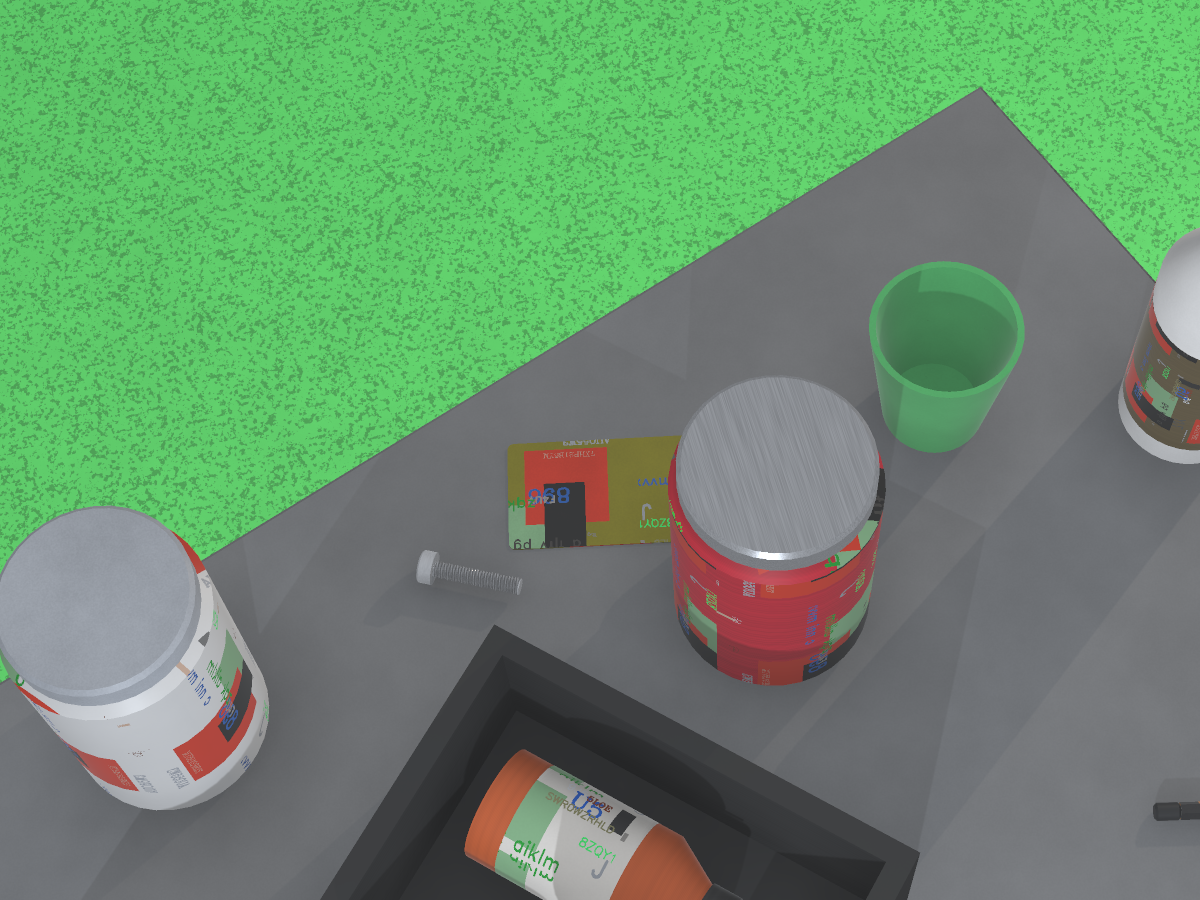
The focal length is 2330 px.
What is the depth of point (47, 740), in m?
1.048
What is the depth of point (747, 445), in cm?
93.2
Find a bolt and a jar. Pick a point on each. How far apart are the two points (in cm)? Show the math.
Bolt: at (462, 574), depth ≈ 106.2 cm
Jar: at (774, 528), depth ≈ 91.6 cm
Difference across the image ≈ 13.4 cm
Depth difference = 106.2 − 91.6 = 14.6 cm
Total distance = √(difference across the image² + depth difference²) = √(13.4² + 14.6²) = 19.8 cm
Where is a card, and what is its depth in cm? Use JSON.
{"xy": [589, 492], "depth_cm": 108.6}
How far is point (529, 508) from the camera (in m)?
1.084
